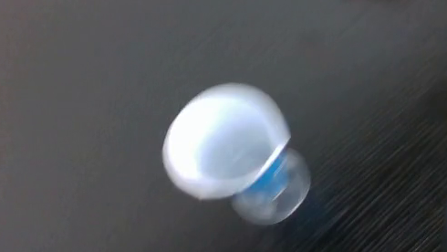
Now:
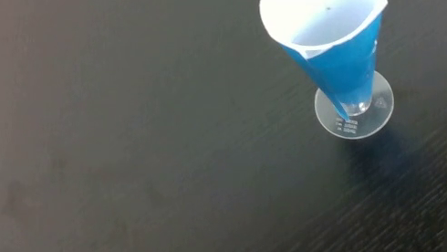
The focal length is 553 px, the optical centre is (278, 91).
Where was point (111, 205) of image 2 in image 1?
out of view
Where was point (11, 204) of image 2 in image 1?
out of view
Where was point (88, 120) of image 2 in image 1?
[0, 220]
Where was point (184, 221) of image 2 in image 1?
out of view
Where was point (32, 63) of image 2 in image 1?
out of view
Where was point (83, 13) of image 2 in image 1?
out of view
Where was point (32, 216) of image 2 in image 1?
out of view
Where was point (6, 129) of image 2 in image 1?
out of view
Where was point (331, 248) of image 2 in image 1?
out of view
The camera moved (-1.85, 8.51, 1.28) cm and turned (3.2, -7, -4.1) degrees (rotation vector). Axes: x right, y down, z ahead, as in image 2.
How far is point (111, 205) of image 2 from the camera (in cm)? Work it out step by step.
Match in image 1: out of view, so can't triangulate
Estimated depth ≈ 38.7 cm
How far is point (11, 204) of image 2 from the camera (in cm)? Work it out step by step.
Match in image 1: out of view, so can't triangulate
Estimated depth ≈ 40.9 cm
